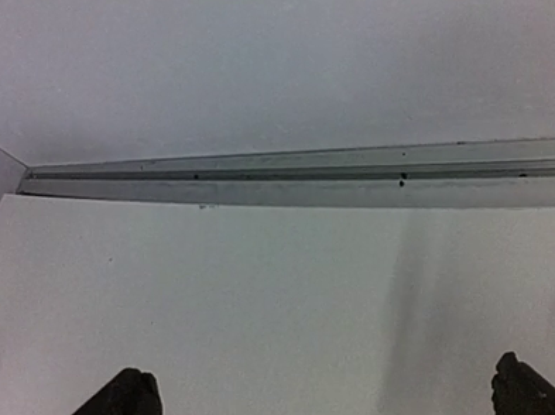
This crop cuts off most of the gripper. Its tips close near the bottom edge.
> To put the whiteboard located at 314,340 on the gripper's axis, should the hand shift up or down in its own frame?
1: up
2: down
2
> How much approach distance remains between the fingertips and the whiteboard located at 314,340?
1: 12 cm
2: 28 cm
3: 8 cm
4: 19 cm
3
